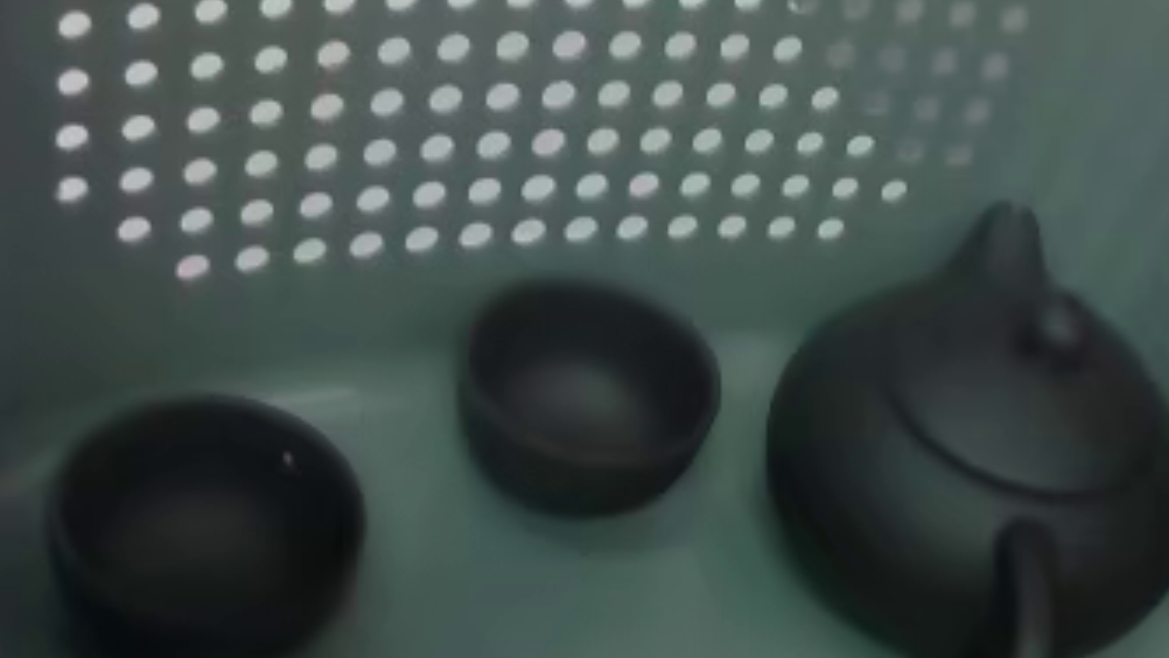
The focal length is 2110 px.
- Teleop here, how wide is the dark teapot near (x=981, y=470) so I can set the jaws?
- I'd say 76mm.
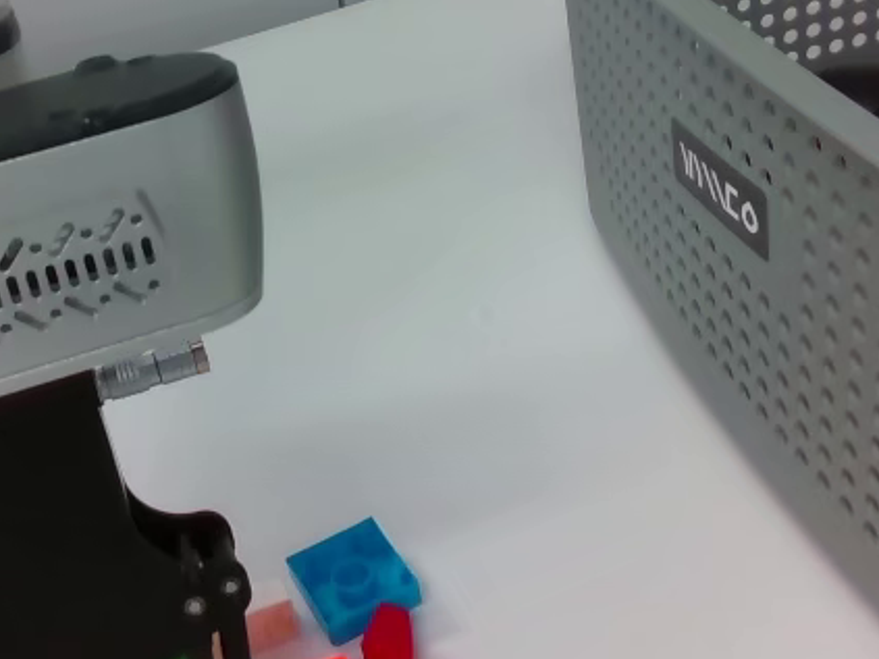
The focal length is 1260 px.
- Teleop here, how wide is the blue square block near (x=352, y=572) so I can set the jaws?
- I'd say 32mm.
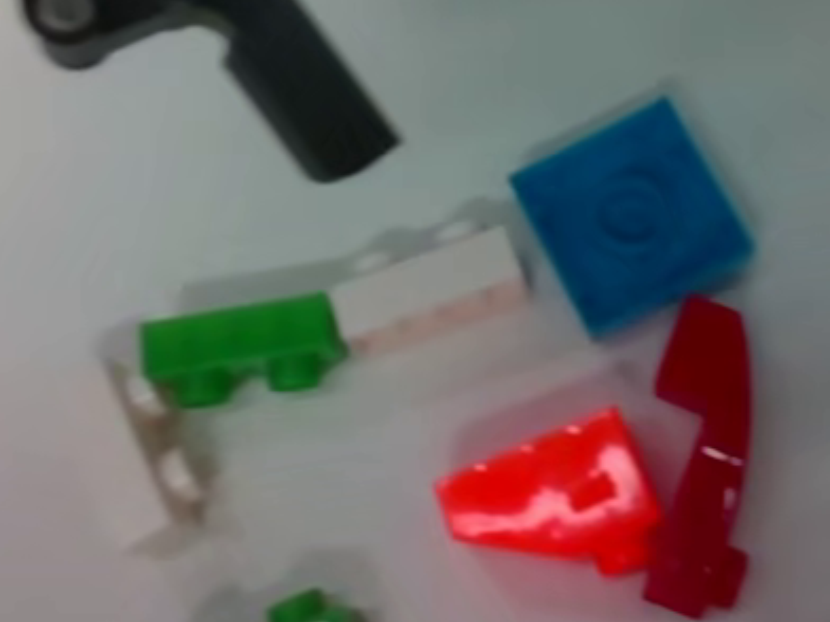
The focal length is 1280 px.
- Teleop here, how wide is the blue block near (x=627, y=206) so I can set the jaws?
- I'd say 31mm.
